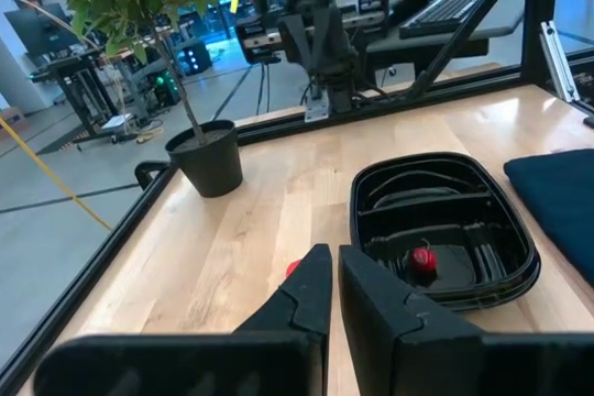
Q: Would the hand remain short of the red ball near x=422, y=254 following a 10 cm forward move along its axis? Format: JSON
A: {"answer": true}
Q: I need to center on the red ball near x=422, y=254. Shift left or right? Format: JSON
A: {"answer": "right"}
